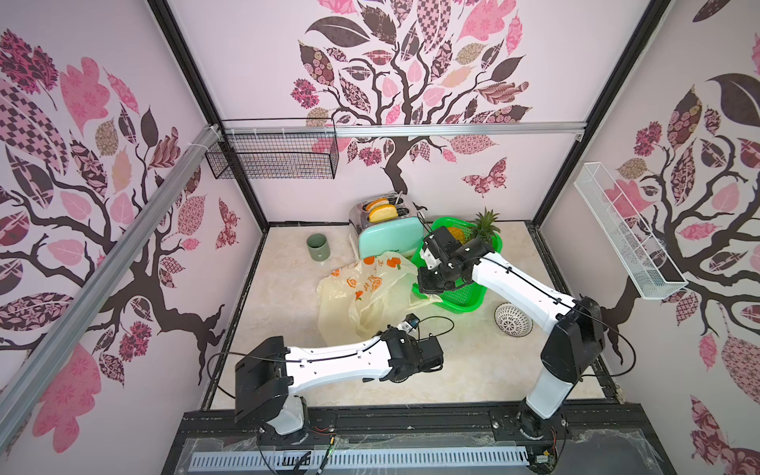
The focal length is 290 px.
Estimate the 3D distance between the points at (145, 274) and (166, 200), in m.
0.180
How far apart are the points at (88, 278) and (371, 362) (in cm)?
54.8
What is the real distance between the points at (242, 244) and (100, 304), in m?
0.566
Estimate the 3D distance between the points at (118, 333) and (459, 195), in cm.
111.2
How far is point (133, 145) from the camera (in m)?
0.633
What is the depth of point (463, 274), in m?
0.618
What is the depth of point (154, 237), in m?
0.697
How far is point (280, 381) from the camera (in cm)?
40.8
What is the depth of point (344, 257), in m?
1.121
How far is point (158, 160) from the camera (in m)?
0.707
